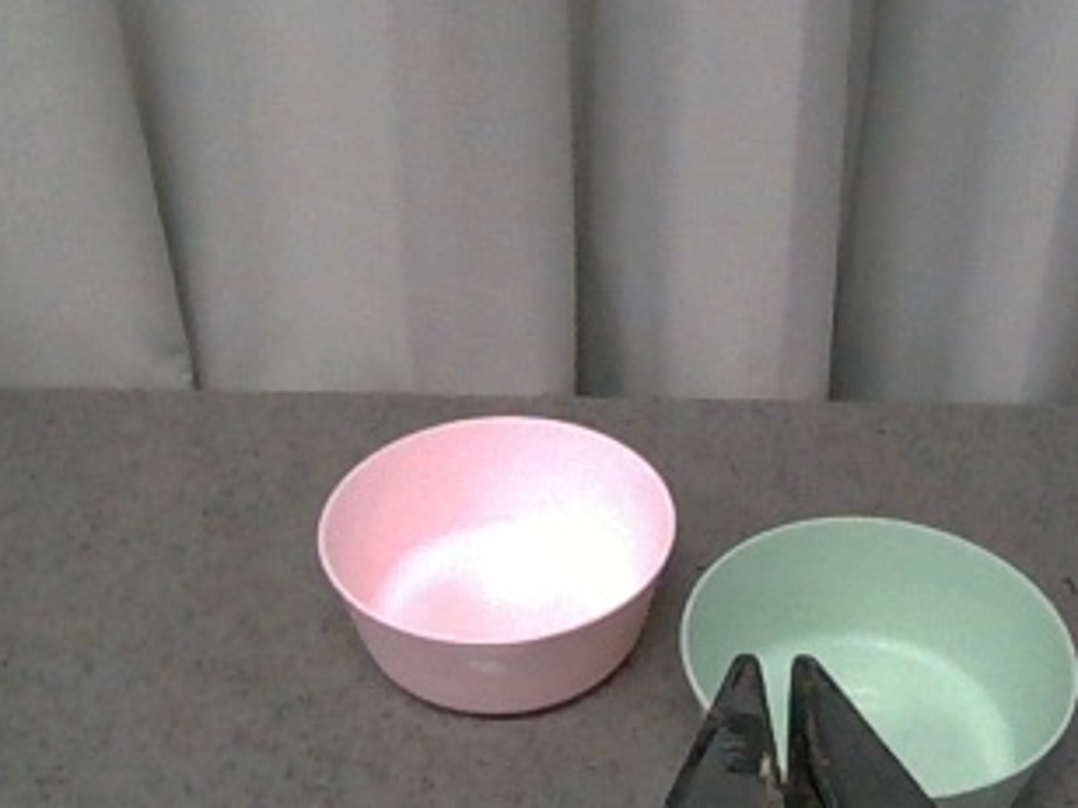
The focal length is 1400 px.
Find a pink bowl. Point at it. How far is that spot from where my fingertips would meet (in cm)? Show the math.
Where the fingertips would meet: at (734, 693), depth ~ 10.0 cm
Pink bowl: at (495, 547), depth ~ 52.0 cm
Ahead = object depth - fingertip depth = 52.0 - 10.0 = 42.0 cm
Right of the fingertips ~ -5.6 cm
Down from the fingertips ~ 4.0 cm
Straight-line distance = sqrt(ahead**2 + right**2 + down**2) = sqrt(42.0**2 + (-5.6)**2 + 4.0**2) = 42.6 cm
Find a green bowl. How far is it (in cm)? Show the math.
Pixel: (946, 645)
Opposite edges: (711, 568), (1063, 734)
Size in the image = sqrt((1063 - 711)**2 + (734 - 568)**2) = 389 px
Physical size ~ 11.7 cm
Depth = focal length * physical size / size in the image = 1400 * 11.7 / 389 = 42.1 cm
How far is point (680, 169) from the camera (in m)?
0.57
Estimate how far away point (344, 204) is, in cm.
57.4
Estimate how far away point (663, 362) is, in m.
0.63
